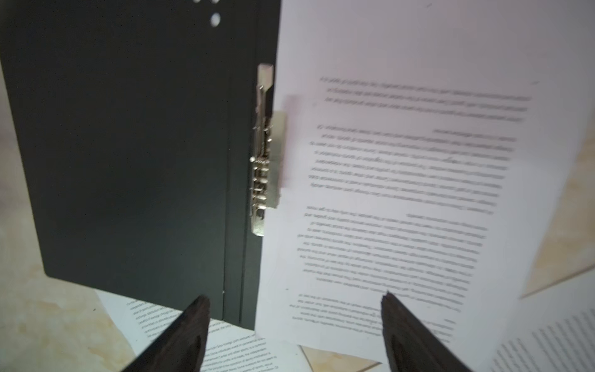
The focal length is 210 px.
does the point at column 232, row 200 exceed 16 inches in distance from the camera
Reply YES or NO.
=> NO
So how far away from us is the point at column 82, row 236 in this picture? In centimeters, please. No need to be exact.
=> 23 centimeters
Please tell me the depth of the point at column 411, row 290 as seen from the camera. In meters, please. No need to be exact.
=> 0.19 meters
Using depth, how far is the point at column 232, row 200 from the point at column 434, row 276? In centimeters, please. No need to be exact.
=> 19 centimeters
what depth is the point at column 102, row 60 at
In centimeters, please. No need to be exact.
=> 18 centimeters
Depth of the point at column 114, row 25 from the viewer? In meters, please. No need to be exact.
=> 0.17 meters
